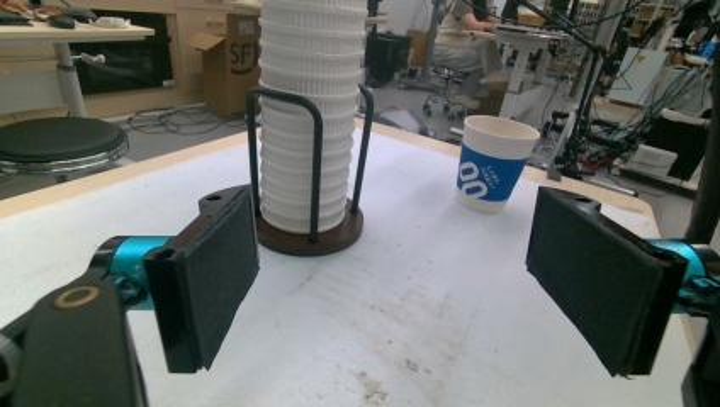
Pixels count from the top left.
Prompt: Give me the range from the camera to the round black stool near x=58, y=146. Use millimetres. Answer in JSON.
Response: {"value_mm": 923}

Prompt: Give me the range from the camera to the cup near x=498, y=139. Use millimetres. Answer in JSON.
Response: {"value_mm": 360}

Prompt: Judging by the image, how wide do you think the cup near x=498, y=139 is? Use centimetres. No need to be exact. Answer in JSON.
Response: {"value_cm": 6}

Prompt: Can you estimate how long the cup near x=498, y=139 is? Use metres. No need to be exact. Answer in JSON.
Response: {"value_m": 0.11}

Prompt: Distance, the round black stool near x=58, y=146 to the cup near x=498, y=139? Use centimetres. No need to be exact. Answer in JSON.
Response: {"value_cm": 106}

